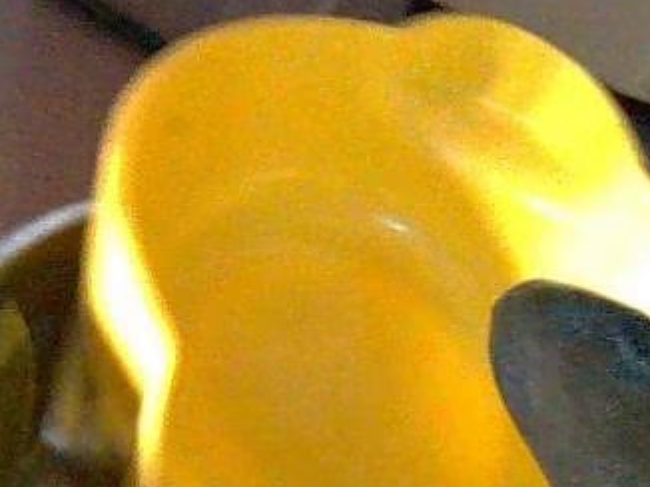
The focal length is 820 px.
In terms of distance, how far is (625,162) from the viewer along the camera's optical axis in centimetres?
15.9

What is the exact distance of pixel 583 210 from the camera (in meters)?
0.162

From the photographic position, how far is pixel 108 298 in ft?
0.320

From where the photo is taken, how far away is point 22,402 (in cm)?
8.9

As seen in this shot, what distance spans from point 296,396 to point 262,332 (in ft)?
0.043

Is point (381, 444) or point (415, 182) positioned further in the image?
point (415, 182)

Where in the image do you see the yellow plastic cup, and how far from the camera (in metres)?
(383,362), 0.148 metres

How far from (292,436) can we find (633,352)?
0.066 metres

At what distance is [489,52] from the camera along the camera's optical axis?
0.531 ft

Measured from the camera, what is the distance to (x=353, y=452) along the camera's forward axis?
0.444 feet

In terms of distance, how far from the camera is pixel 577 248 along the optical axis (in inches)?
6.29

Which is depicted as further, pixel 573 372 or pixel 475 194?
pixel 475 194

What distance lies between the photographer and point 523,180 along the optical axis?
0.165 meters

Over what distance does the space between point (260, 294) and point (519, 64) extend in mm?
68

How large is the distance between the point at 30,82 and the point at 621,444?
0.665 feet

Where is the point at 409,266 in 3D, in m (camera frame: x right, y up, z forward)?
(0.016, -0.005, 0.158)

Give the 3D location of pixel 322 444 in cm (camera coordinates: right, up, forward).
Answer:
(-0.1, -3.4, 13.5)
